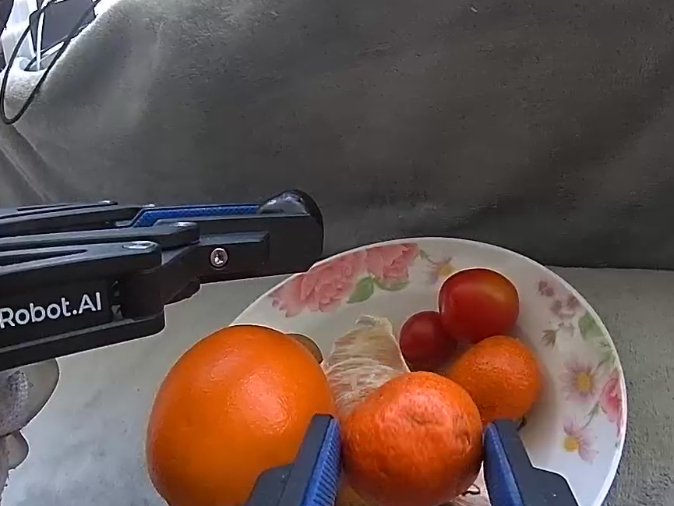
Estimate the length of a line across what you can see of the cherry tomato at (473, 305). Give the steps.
Physical size ~ 3.2 cm
Edge pixels: (439, 305), (518, 305)
Size in pixels = 518 - 439 = 79 px
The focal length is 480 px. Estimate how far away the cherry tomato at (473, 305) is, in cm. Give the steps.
Distance = focal length * physical size / size in pixels = 480 * 3.2 / 79 = 19.4 cm
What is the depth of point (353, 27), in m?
0.183
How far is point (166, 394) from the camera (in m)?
0.139
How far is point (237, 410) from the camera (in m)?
0.130
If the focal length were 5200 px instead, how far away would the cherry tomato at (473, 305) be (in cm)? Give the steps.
Distance = focal length * physical size / size in pixels = 5200 * 3.2 / 79 = 210.6 cm
